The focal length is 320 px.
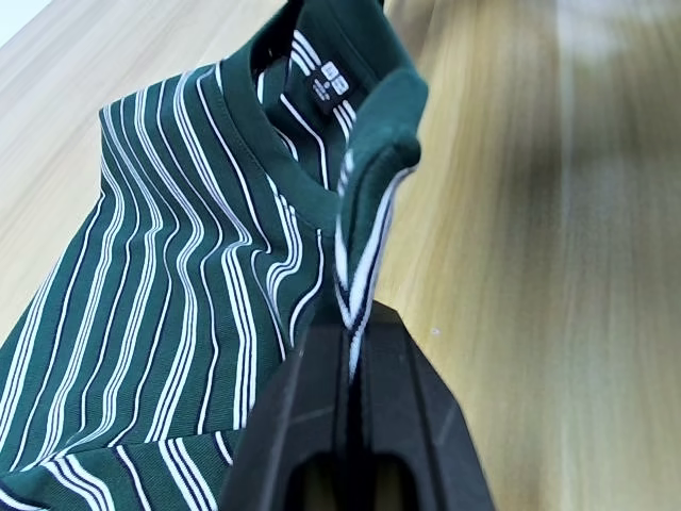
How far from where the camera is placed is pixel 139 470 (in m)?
0.13

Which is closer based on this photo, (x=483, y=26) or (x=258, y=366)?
(x=258, y=366)

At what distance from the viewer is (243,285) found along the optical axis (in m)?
0.14

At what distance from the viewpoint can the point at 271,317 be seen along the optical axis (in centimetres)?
13.1

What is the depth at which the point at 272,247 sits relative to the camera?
0.15 m

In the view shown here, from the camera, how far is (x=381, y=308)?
75 mm

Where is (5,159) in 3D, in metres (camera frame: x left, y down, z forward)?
(0.341, -0.119, 0.317)

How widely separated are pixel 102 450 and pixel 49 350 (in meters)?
0.08

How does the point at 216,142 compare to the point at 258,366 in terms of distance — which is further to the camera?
the point at 216,142

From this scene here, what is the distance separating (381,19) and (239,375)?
0.16m

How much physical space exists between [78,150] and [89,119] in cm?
4.5

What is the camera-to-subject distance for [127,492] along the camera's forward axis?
4.89 inches

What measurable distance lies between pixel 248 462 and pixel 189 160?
0.17 m

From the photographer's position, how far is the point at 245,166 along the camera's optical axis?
171 millimetres

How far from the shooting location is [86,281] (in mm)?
193

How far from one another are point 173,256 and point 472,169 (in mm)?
161

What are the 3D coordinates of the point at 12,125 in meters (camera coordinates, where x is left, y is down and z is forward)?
(0.377, -0.172, 0.356)

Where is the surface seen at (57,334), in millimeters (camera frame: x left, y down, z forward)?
(160, 32, 179)

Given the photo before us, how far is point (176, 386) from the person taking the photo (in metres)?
0.14

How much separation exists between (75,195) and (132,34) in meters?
0.28

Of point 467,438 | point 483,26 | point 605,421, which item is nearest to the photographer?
point 467,438

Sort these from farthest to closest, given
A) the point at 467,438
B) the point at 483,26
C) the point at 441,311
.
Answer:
the point at 483,26 → the point at 441,311 → the point at 467,438
